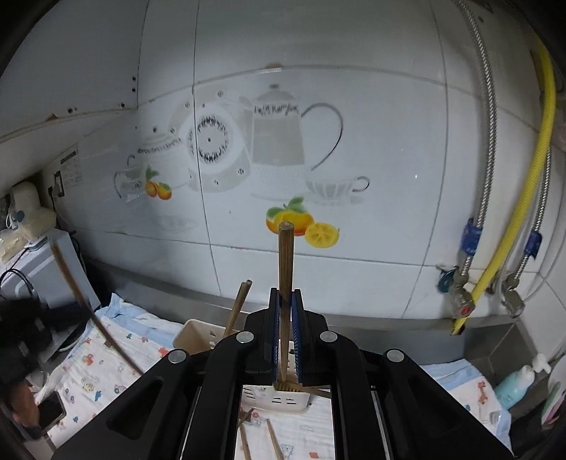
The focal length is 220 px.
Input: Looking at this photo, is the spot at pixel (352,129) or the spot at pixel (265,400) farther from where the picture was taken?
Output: That's the spot at pixel (265,400).
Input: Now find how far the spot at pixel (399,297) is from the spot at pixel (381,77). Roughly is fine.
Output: It comes to 12 inches.
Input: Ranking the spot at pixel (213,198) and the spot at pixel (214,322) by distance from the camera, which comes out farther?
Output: The spot at pixel (214,322) is further.
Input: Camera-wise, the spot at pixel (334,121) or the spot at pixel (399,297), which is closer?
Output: That's the spot at pixel (334,121).
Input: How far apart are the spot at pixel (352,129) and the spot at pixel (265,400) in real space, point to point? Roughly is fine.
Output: roughly 15 inches
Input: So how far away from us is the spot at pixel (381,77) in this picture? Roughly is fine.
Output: Roughly 7 inches.
